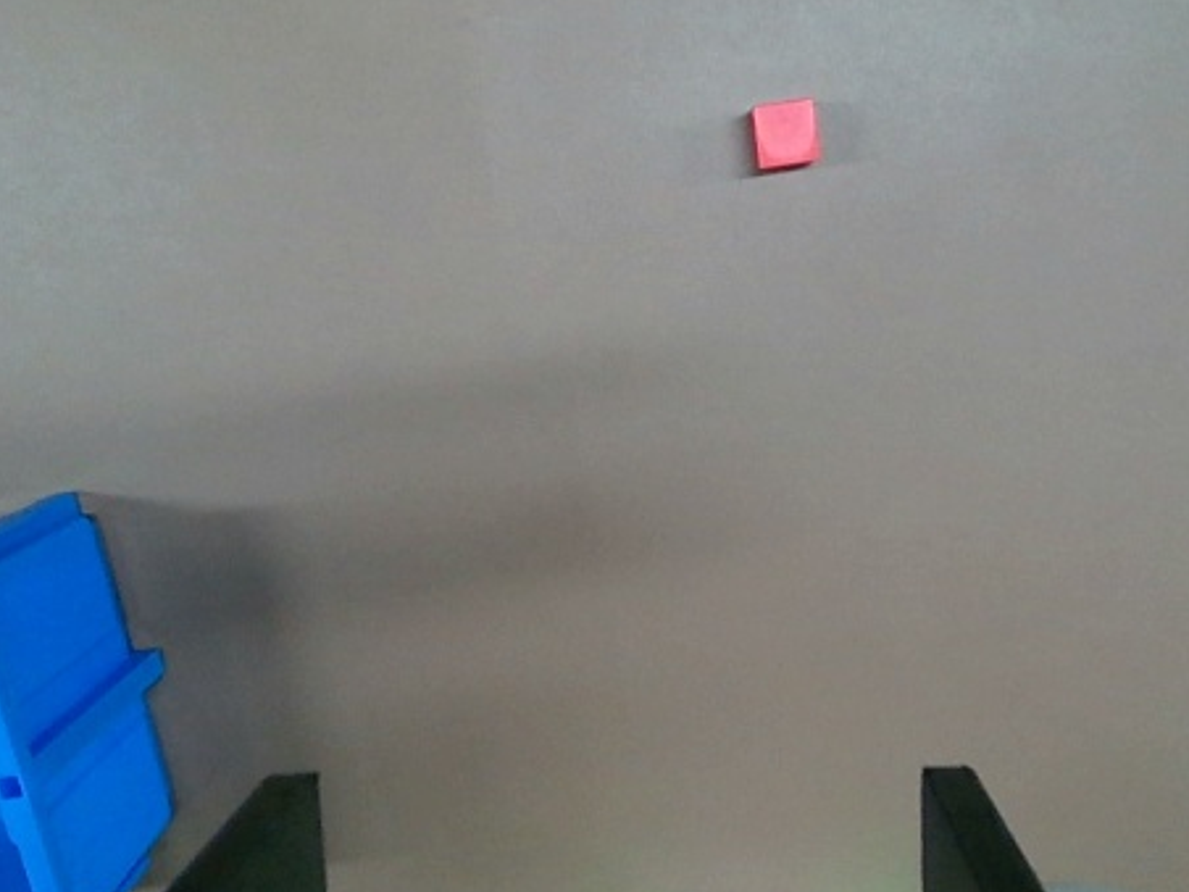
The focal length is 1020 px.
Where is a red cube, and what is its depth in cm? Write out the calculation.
Position in the image: (787, 132)
Opposite edges: (780, 100), (789, 168)
Apparent span = √((789 - 780)² + (168 - 100)²) = 69 px
True span ≈ 3.9 cm
Distance from the camera = focal length × true span / apparent span = 1020 × 3.9 / 69 = 57.7 cm
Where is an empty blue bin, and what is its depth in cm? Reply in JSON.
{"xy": [27, 648], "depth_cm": 57.0}
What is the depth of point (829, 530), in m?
0.666
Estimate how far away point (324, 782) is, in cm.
70.7
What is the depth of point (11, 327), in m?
0.636
